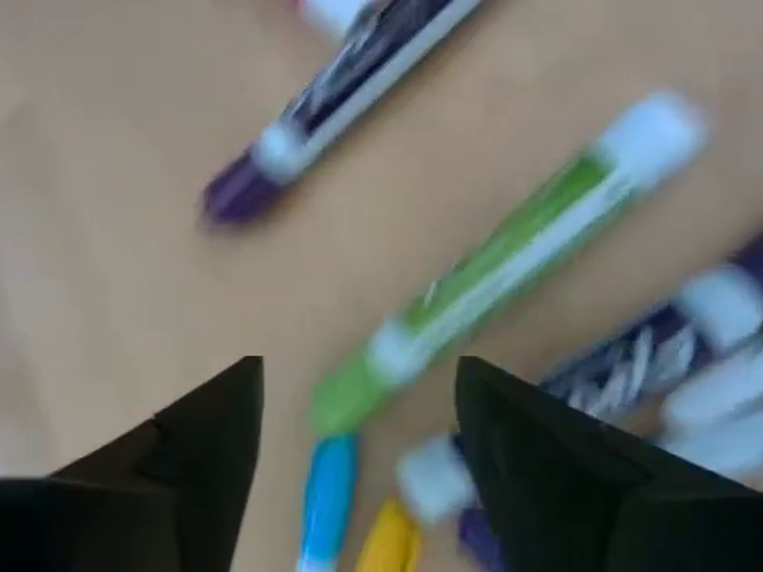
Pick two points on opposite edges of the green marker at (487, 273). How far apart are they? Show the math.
Real size ≈ 13.5 cm
Opposite edges: (312, 415), (687, 112)
Size in the image = √((687 - 312)² + (415 - 112)²) = 482 px
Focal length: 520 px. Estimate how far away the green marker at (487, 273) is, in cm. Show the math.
Depth = focal length · real size / size in the image = 520 · 13.5 / 482 = 14.6 cm
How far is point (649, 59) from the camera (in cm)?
14.3
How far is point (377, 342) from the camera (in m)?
0.156
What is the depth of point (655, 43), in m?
0.143
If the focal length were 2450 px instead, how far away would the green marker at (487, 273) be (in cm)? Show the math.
Depth = focal length · real size / size in the image = 2450 · 13.5 / 482 = 68.6 cm
